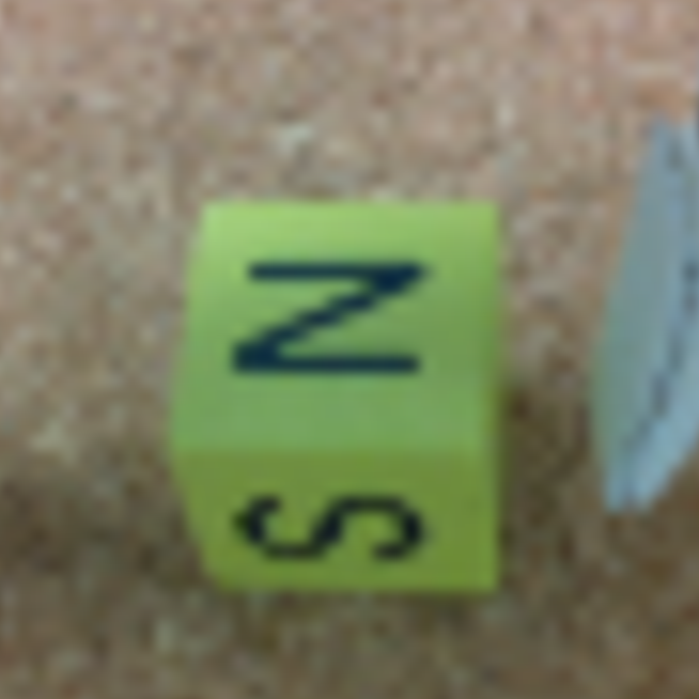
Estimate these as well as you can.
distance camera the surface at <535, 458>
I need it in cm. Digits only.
20.3
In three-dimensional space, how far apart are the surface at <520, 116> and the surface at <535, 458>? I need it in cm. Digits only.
5.7
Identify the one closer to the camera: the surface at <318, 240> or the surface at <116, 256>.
surface at <318, 240>
